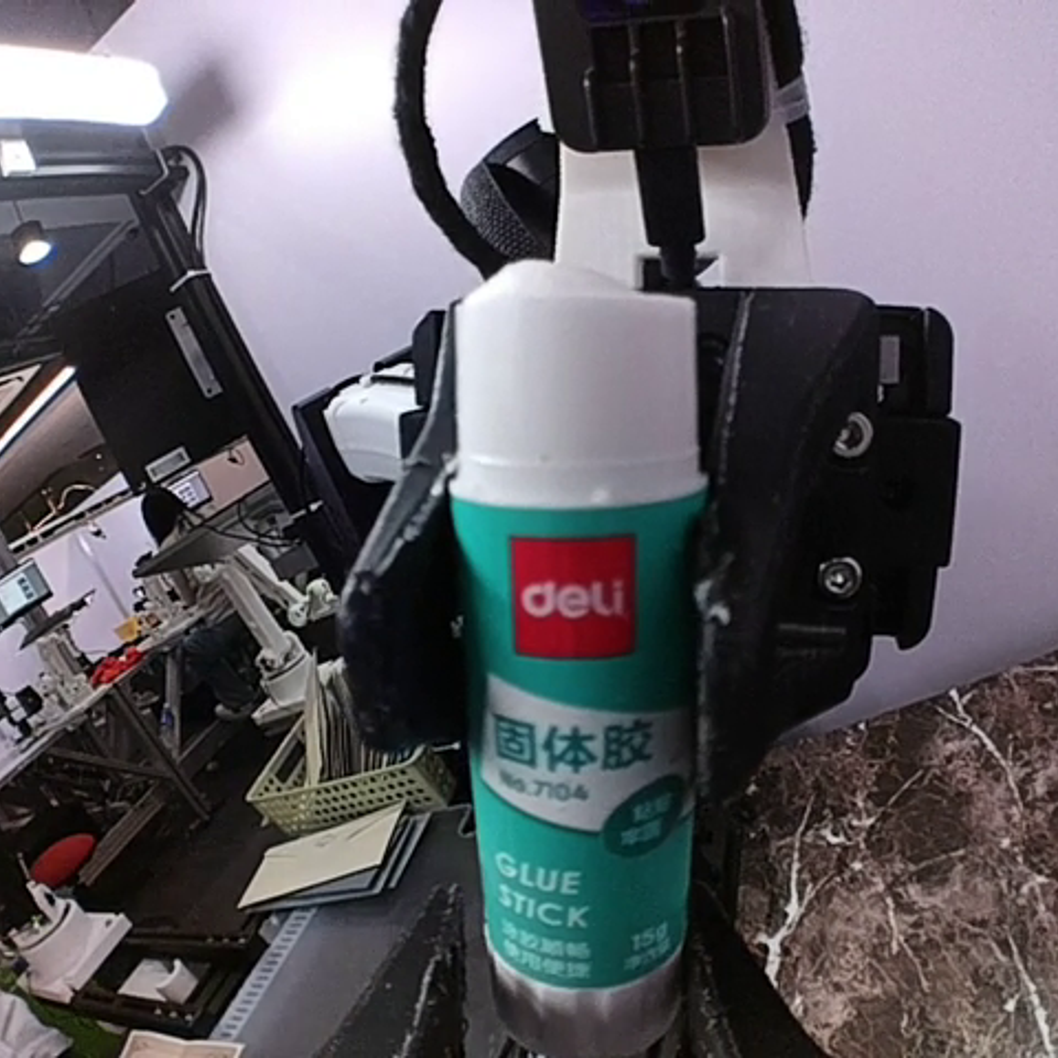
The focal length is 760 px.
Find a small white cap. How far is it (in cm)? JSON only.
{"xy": [578, 406], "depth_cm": 5.7}
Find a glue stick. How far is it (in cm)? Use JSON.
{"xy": [578, 483], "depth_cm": 5.7}
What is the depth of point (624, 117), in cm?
10.9
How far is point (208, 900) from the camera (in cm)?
226.8
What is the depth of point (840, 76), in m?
0.470
